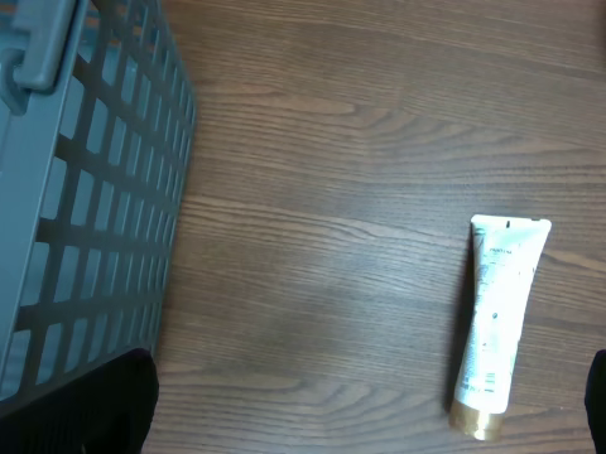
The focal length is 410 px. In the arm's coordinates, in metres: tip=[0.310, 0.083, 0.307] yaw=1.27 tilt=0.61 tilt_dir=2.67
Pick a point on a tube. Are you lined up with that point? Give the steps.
Tube: pixel (508, 237)
Spot straight below the gripper: (327, 306)
Offset right in the picture ≈ 0.173 m
Offset up in the picture ≈ 0.068 m
Picture right, in the arm's axes = (cos(yaw), sin(yaw)) = (cos(1.27), sin(1.27)) = (0.296, 0.955)
Picture up, in the arm's axes = (-sin(yaw), cos(yaw)) = (-0.955, 0.296)
Move = offset right × picture right + offset up × picture up = 0.173 × (0.296, 0.955) + 0.068 × (-0.955, 0.296) = (-0.014, 0.185) m
Target = tip + move = (0.310, 0.083) + (-0.014, 0.185) = (0.296, 0.268) m
Length of the move = √((-0.014)² + 0.185²) = 0.186 m
Lined up (within 0.02 m)? 0.186 ≥ 0.02, so no
